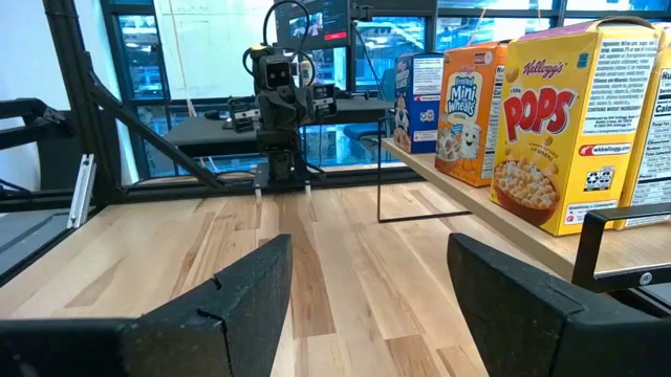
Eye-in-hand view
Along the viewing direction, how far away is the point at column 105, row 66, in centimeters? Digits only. 327
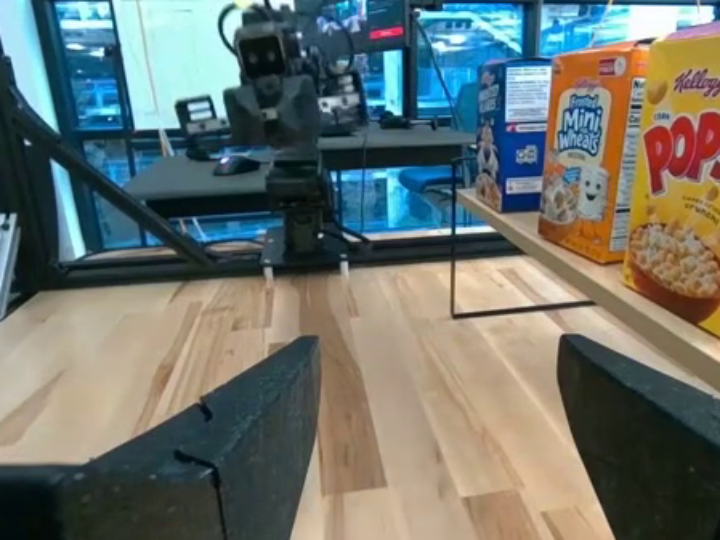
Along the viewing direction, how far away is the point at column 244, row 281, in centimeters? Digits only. 74
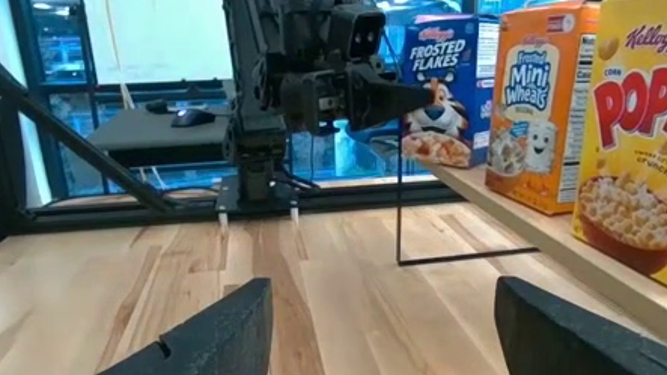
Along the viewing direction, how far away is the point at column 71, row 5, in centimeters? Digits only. 340
